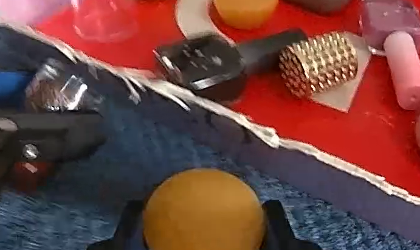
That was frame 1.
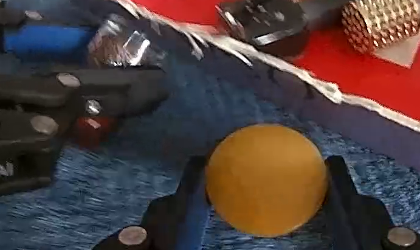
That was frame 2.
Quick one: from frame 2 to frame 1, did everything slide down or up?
Down

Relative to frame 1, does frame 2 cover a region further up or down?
Down

